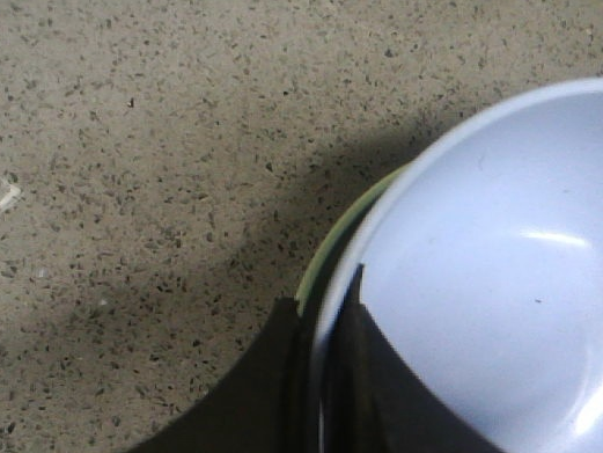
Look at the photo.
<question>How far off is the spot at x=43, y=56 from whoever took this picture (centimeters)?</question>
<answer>roughly 20.1 centimeters</answer>
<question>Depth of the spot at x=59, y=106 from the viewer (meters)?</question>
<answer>roughly 0.198 meters</answer>
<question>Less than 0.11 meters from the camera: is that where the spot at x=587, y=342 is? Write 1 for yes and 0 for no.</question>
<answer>0</answer>
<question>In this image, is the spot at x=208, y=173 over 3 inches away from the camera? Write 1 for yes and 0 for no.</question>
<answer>1</answer>
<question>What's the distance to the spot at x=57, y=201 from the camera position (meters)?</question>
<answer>roughly 0.192 meters</answer>
